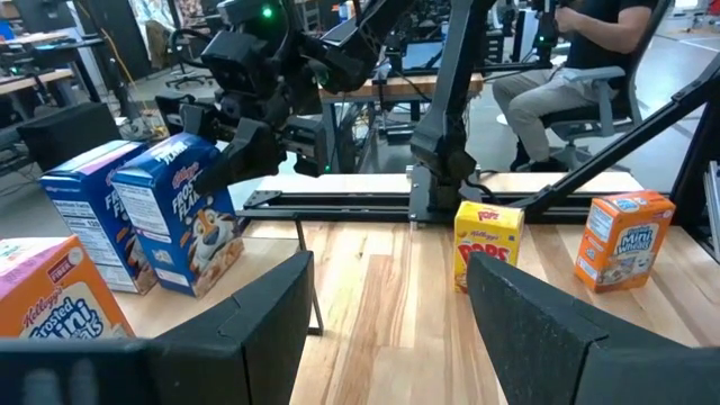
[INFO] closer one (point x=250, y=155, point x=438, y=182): Point x=250, y=155.
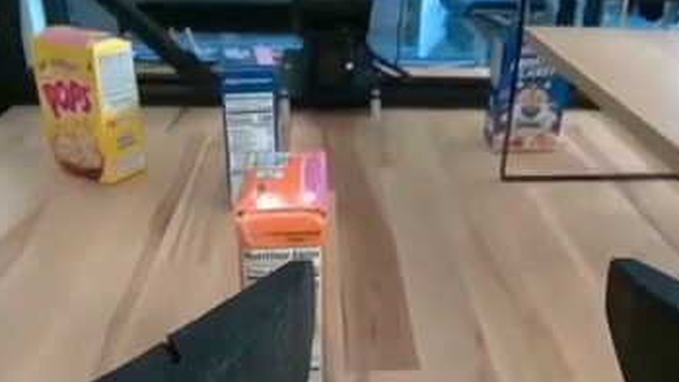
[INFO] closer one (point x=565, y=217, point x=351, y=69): Point x=565, y=217.
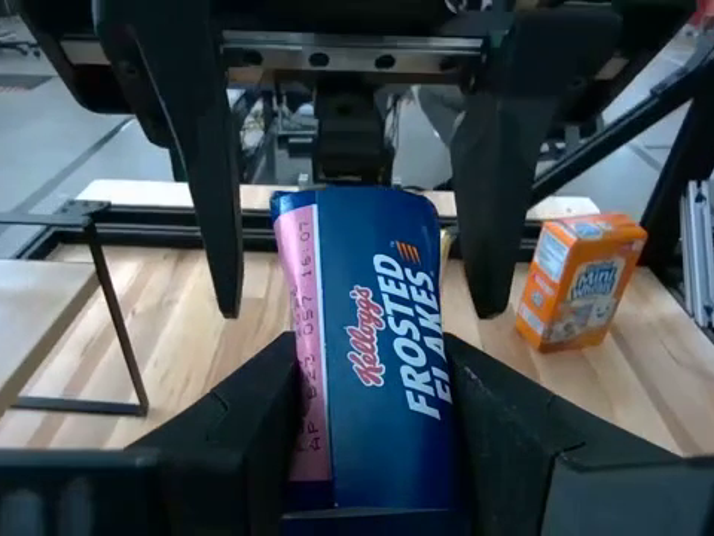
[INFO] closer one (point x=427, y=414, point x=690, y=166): Point x=427, y=414.
